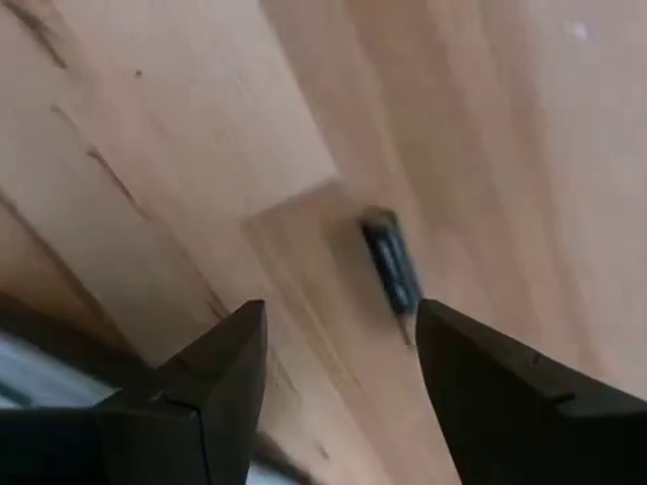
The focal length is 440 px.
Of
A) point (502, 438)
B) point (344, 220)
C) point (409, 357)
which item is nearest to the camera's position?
point (502, 438)

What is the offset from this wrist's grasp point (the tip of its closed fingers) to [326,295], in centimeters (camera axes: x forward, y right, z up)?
(2.8, -0.5, 0.2)

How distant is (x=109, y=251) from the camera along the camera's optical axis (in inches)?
5.19

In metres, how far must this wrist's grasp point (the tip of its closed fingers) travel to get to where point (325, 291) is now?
0.028

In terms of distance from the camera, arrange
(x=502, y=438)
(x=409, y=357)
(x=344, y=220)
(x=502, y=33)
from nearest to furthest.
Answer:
(x=502, y=438), (x=502, y=33), (x=344, y=220), (x=409, y=357)

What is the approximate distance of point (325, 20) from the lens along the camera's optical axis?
0.343 ft

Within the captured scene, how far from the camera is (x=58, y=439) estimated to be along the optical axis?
34 mm

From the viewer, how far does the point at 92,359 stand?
139 mm

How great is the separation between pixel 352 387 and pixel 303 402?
0.062 ft

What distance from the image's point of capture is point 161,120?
115mm

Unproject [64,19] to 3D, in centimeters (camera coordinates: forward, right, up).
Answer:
(10.5, -6.4, 5.5)

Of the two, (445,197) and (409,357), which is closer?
(445,197)

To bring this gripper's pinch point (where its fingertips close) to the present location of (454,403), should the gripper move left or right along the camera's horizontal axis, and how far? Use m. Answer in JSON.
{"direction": "right", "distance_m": 0.020}

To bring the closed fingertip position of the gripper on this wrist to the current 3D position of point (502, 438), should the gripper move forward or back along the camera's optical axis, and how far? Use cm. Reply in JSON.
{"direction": "back", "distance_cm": 4.0}

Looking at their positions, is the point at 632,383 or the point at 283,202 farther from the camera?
the point at 632,383

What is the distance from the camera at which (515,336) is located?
0.468ft

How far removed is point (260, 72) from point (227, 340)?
0.068 metres

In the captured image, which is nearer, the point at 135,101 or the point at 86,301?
the point at 135,101

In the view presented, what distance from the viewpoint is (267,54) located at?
0.108 meters

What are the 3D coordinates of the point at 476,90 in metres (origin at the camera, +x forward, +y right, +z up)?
(0.111, 0.038, 0.038)

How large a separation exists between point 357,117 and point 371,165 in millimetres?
13

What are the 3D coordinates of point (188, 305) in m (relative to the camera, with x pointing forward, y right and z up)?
(0.140, -0.044, -0.020)

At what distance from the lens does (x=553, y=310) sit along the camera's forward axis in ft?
0.454

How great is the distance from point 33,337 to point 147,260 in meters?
0.045

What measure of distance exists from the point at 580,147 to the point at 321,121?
0.068 m

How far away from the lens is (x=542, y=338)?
0.143 metres

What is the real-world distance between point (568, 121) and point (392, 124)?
0.044 metres
